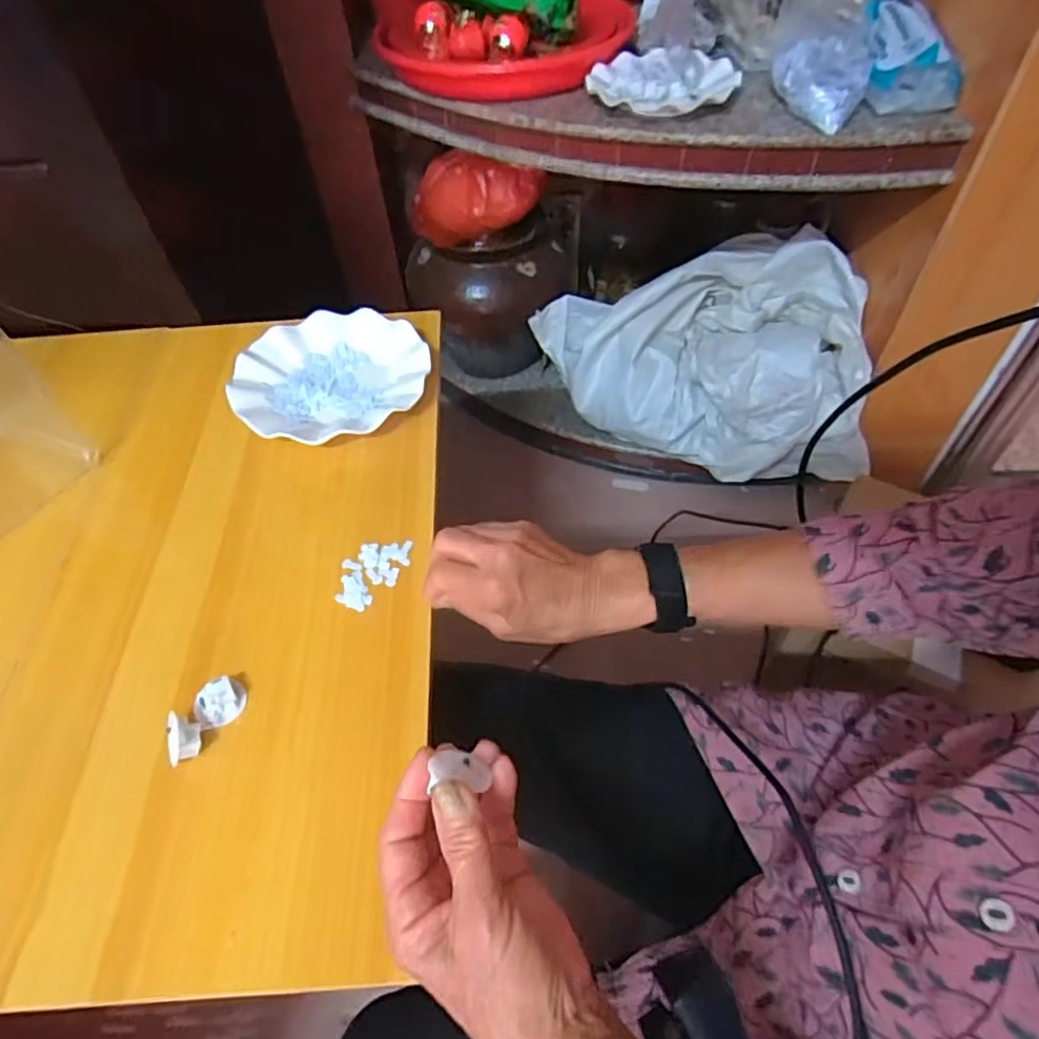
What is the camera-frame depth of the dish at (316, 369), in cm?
62.1
